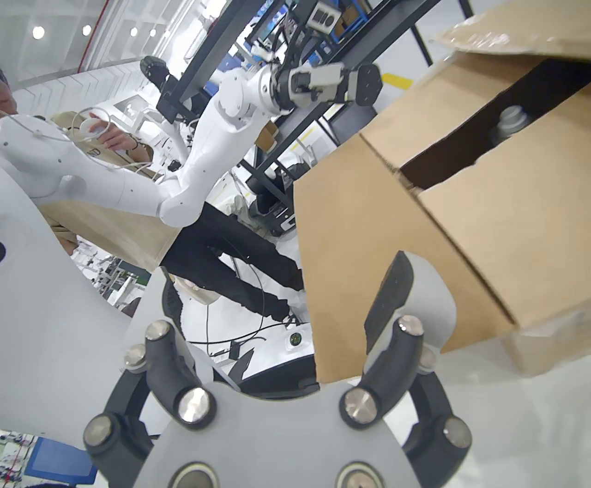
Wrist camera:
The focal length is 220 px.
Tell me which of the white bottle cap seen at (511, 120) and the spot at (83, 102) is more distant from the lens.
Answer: the spot at (83, 102)
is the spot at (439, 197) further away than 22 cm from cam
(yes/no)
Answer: no
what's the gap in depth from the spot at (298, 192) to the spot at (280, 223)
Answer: roughly 135.4 cm
